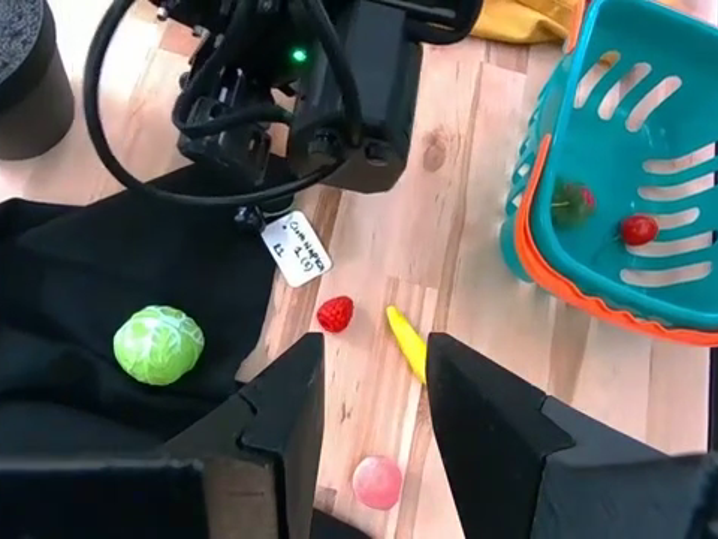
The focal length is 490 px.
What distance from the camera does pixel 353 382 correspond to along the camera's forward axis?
34.4 cm

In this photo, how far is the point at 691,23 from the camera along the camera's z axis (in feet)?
1.16

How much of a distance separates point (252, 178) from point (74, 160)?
15.5cm

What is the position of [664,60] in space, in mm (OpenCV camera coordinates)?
(238, -163, 385)

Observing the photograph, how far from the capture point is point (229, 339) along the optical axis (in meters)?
0.33

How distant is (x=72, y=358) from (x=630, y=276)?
0.41 metres

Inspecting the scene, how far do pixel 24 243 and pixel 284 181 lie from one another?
0.18 metres

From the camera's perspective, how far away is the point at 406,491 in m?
0.33

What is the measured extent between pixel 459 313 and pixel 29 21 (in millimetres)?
337

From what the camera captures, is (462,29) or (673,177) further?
(673,177)

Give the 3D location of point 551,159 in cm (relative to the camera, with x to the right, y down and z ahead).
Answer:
(11.5, -6.6, 29.5)

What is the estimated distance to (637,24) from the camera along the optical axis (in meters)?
0.36

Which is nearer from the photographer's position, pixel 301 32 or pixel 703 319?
pixel 301 32

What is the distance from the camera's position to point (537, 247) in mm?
295

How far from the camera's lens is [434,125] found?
0.41 meters

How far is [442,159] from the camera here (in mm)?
399

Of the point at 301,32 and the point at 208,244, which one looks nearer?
the point at 301,32

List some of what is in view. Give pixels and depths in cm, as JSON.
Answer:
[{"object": "red strawberry", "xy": [335, 312], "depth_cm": 33.6}, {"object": "yellow pepper-like strip", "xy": [407, 342], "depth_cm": 34.5}, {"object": "pink ball", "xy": [377, 479], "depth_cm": 31.5}, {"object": "lime-green cabbage-like ball", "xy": [159, 343], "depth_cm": 28.5}]
